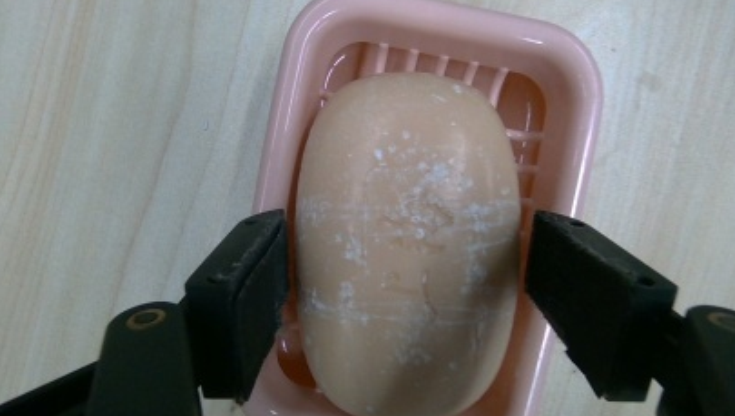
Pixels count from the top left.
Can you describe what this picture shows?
A beige bar of soap with white marks sits in a pink plastic dish on a pale wood-grained surface, with black gripper fingers on either side of it.

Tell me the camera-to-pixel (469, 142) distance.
Around 8 centimeters

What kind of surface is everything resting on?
It is resting on a light, wood-grained surface.

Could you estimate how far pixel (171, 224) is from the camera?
Around 13 centimeters

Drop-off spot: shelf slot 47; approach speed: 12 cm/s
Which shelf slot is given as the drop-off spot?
Slot 47

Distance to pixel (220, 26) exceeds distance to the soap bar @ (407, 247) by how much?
Around 5 centimeters

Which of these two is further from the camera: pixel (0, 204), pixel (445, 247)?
Pixel (0, 204)

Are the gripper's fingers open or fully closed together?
Open, with a gap between them

